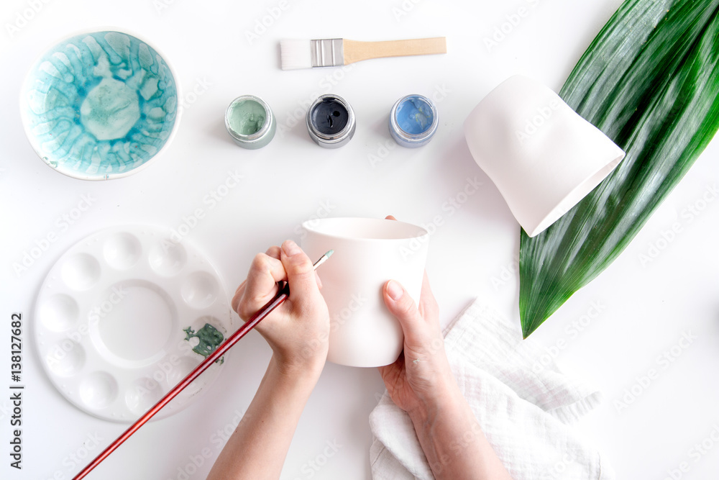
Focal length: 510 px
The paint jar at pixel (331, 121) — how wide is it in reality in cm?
Somewhere near 4.0cm.
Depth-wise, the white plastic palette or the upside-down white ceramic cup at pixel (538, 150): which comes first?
That would be the upside-down white ceramic cup.
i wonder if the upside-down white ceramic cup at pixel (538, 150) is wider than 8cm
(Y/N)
Y
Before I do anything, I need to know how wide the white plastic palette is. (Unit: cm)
That'd be about 17.3cm.
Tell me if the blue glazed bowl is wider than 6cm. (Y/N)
Y
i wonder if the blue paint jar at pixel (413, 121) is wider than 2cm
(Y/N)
Y
